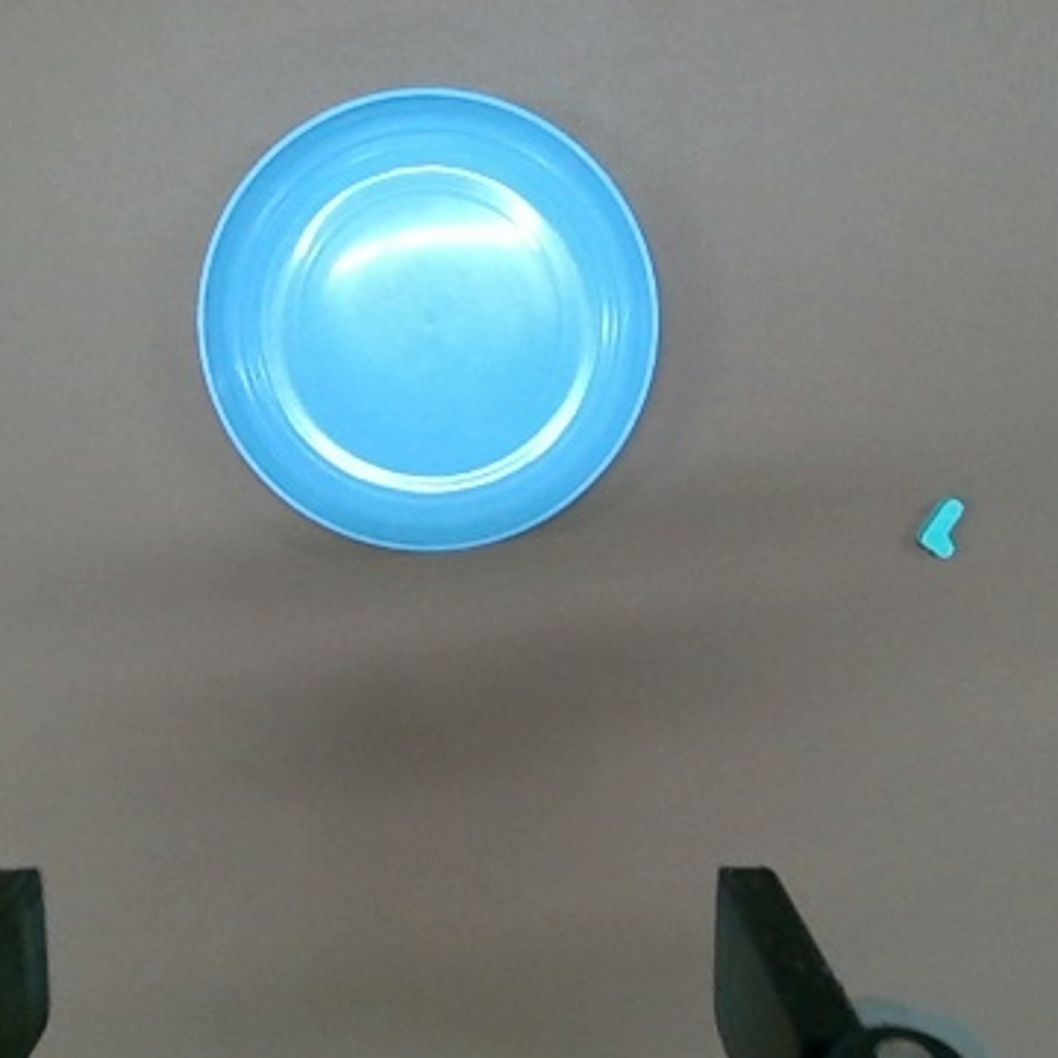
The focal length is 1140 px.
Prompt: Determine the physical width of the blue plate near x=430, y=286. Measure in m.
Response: 0.197

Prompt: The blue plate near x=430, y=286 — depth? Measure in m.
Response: 0.502

